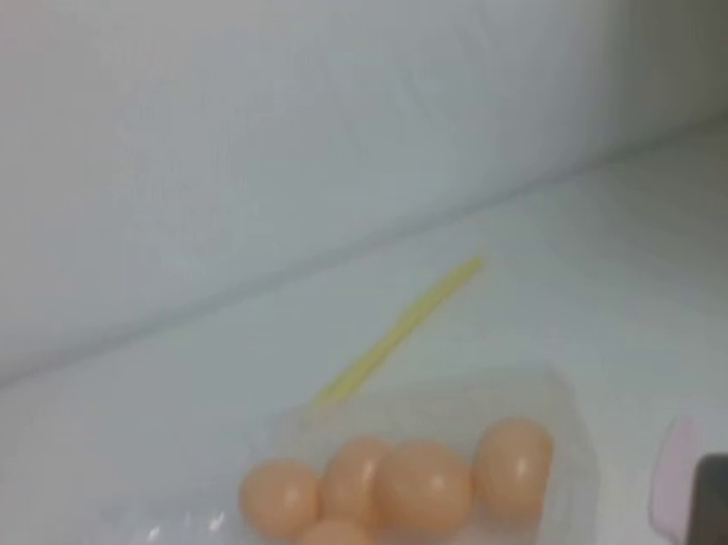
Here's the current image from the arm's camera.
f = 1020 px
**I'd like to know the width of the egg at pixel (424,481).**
4.8 cm

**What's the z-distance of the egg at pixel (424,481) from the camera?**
47.6 cm

